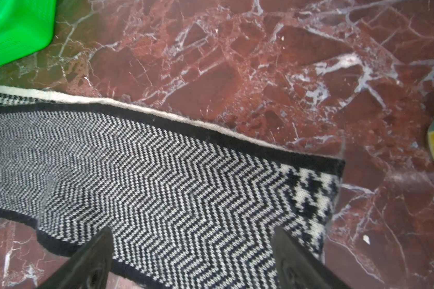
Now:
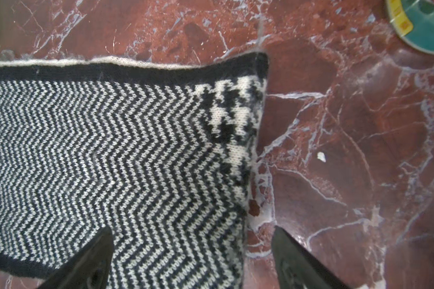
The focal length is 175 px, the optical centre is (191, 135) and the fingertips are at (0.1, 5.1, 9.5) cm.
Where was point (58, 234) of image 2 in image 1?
[152, 248]
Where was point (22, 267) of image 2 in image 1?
[119, 268]
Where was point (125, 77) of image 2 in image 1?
[225, 143]
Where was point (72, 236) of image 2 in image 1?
[164, 253]
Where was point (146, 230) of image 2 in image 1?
[230, 265]
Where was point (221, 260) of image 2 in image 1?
out of view
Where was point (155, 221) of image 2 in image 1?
[239, 260]
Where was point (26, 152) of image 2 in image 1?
[134, 177]
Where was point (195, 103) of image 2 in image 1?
[280, 178]
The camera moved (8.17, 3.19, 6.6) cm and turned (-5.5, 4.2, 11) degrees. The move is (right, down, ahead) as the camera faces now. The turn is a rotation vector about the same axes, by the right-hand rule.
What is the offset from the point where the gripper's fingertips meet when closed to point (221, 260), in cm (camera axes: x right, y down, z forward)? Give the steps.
Same point in image 1: out of view, so can't triangulate
Depth ≈ 13.9 cm
Right of the camera ≈ 2.4 cm
Down from the camera ≈ 9.4 cm
From the fingertips = (right, down, depth) - fingertips = (2.4, 9.4, 13.9) - (0.1, 5.1, 9.5) = (2.3, 4.3, 4.4) cm
Between the fingers? no
